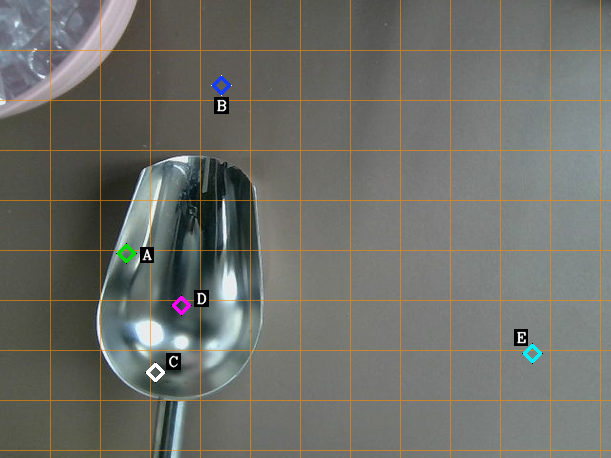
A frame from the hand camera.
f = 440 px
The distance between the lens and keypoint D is 0.279 metres.
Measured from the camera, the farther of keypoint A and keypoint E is keypoint E.
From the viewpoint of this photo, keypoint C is 0.270 metres away.
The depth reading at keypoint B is 0.282 metres.
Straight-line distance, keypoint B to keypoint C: 0.184 metres.
